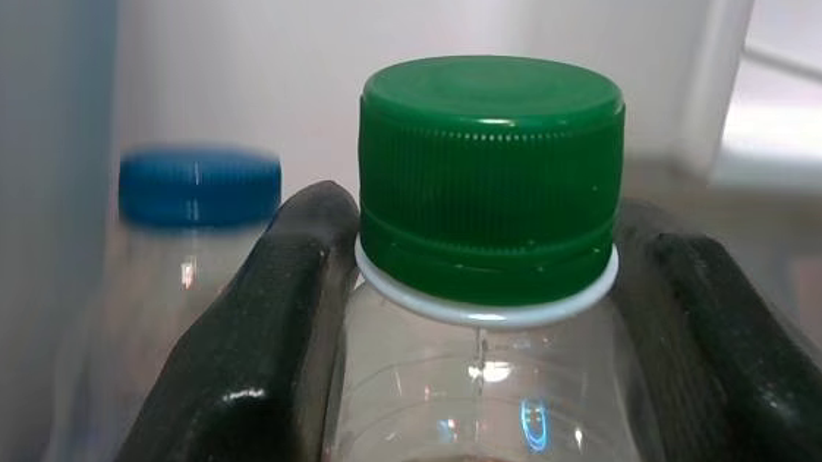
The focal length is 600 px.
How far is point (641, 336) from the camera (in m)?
0.071
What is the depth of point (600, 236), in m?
0.068
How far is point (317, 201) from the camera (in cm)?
9.3
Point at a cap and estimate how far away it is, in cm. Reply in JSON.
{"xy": [493, 176], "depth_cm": 6.0}
